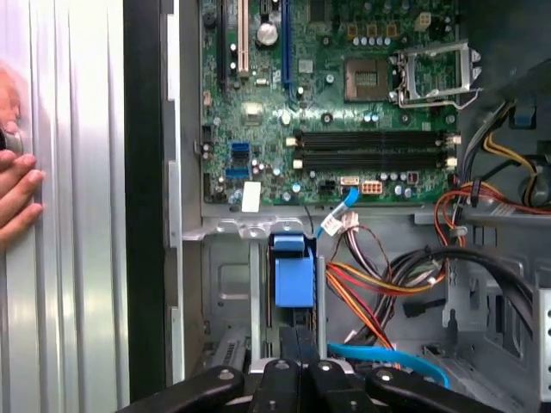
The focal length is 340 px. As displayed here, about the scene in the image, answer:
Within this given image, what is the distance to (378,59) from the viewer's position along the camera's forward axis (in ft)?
1.063

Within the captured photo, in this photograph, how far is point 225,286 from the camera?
13.49 inches

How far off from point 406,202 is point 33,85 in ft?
1.301

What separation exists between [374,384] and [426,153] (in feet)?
0.872

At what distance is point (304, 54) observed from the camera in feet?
1.068

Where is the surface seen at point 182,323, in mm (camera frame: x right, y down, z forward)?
(-49, 59, 178)

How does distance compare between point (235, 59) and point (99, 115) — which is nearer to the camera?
point (235, 59)

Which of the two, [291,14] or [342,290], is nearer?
[342,290]

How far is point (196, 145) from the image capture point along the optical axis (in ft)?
1.018

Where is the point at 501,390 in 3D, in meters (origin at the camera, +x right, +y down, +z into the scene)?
(0.178, 0.141, 0.265)

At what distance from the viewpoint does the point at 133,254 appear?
17.1cm

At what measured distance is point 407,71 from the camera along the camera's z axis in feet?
1.047

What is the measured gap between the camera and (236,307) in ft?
1.123

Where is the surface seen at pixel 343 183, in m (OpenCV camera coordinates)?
(0.063, -0.026, 0.319)

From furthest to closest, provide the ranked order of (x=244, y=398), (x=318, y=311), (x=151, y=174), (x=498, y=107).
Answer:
(x=498, y=107) > (x=318, y=311) > (x=151, y=174) > (x=244, y=398)

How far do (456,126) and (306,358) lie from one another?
294 mm

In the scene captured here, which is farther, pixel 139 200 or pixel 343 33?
pixel 343 33

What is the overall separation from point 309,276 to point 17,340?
34.2cm

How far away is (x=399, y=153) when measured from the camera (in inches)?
12.60

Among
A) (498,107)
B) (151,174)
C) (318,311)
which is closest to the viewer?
(151,174)

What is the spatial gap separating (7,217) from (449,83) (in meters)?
0.450

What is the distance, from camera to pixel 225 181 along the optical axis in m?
0.325

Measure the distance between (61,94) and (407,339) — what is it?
43.4 centimetres
